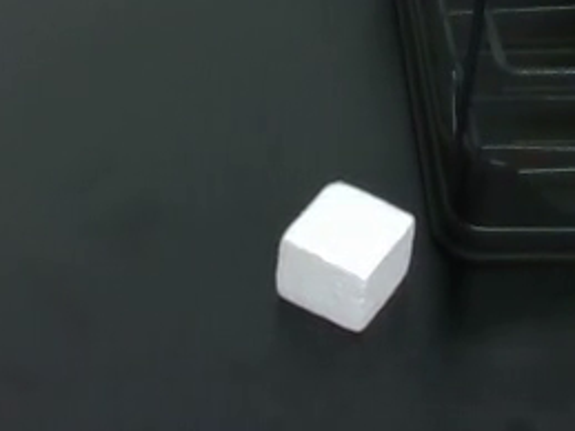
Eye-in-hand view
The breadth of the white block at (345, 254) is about 0.042 metres.
